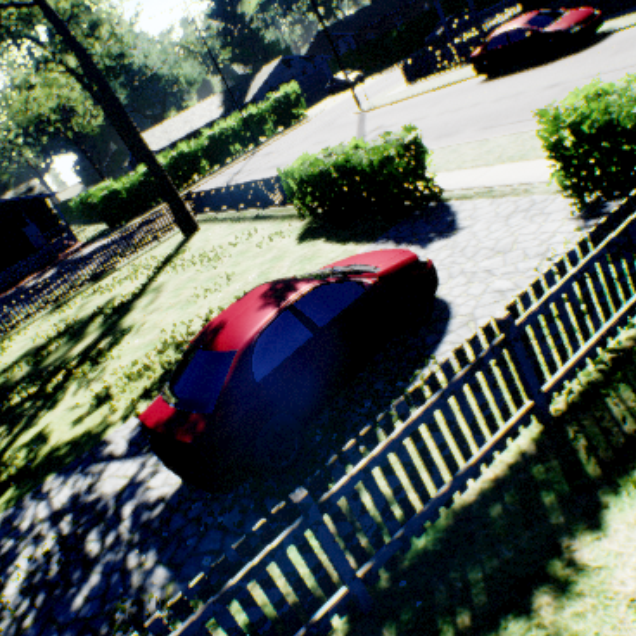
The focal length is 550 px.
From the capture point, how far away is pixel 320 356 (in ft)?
23.5

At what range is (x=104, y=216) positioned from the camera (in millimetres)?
39856

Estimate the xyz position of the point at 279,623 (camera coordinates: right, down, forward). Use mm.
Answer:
(-380, 2693, 5207)

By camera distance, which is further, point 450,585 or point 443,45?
point 443,45

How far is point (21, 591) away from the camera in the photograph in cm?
716

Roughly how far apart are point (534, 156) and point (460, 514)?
936 cm

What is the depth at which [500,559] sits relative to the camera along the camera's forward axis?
16.0ft

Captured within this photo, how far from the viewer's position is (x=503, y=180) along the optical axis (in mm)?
11909

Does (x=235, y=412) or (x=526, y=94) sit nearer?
(x=235, y=412)

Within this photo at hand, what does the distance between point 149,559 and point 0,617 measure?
6.97ft

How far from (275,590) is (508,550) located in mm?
1928

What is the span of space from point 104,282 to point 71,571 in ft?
59.7

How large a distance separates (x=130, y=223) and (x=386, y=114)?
20.3 metres

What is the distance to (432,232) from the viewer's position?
11448 millimetres

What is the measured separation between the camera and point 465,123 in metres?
18.3

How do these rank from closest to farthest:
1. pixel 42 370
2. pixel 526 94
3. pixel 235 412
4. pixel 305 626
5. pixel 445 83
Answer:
1. pixel 305 626
2. pixel 235 412
3. pixel 42 370
4. pixel 526 94
5. pixel 445 83

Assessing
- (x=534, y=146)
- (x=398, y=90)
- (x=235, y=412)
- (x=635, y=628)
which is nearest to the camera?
(x=635, y=628)

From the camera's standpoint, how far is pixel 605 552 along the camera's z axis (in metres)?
4.57

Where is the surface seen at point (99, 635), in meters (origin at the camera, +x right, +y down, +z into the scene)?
(-2.34, 3.33, 5.98)

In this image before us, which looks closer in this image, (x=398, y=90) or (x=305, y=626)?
(x=305, y=626)

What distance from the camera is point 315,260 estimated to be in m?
13.3

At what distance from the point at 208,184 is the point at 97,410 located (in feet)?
96.0

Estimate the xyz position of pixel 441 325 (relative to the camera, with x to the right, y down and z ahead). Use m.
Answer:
(1.74, 0.07, 8.26)
